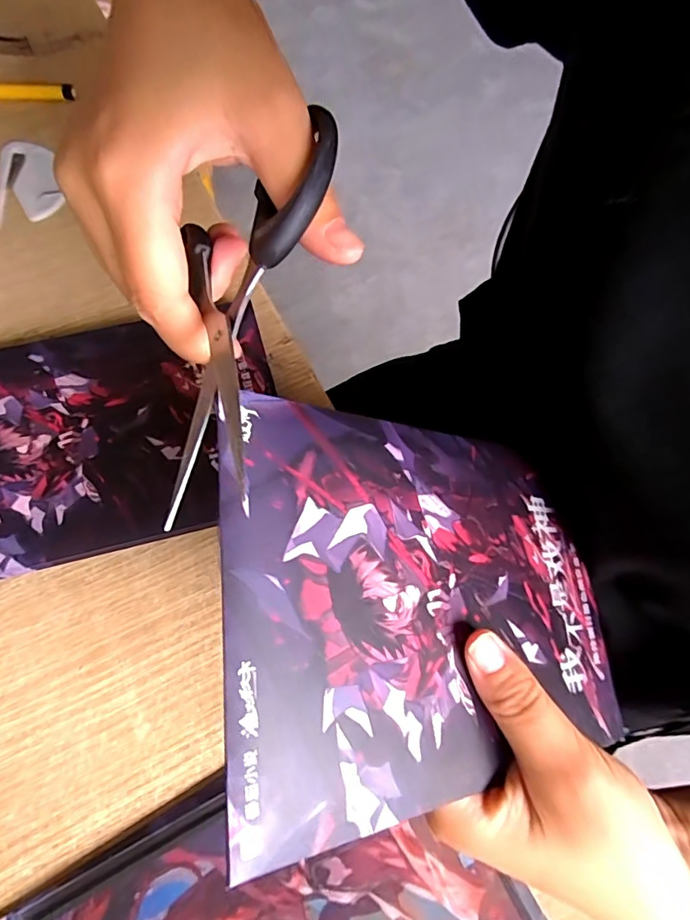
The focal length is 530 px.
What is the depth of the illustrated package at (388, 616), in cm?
18.5
